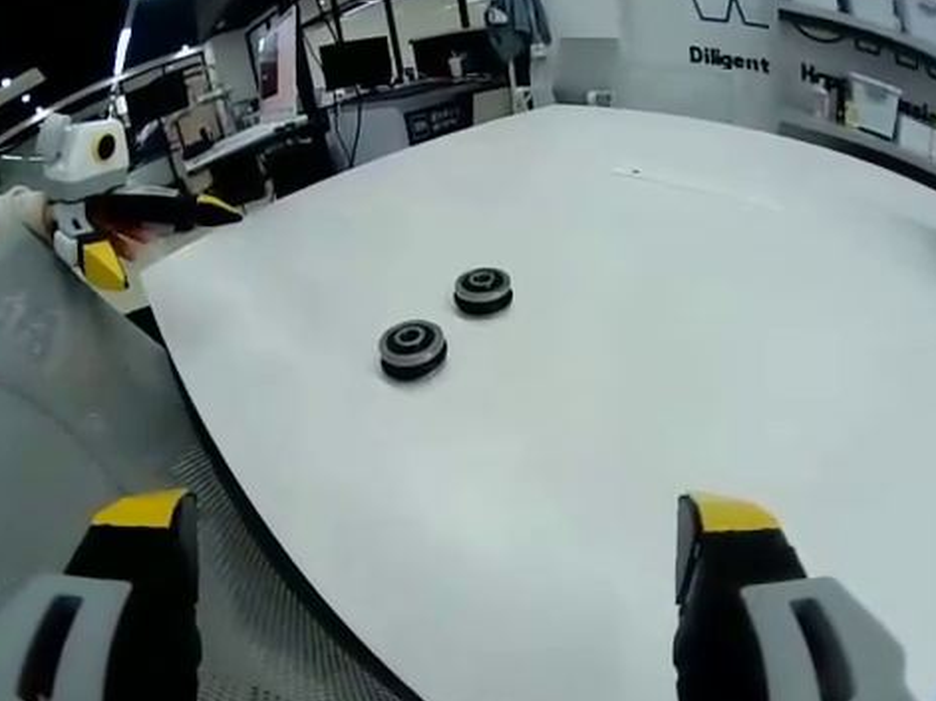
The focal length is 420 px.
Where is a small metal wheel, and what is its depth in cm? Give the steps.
Location: (414, 346)
Opposite edges: (381, 357), (445, 341)
Size in pixels = sqrt((445 - 381)^2 + (357 - 341)^2) = 66 px
Actual size ≈ 4.0 cm
Distance from the camera = focal length * actual size / size in pixels = 420 * 4.0 / 66 = 25.5 cm
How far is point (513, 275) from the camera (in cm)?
34.1
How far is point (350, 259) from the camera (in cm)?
42.1
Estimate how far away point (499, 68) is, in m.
2.416
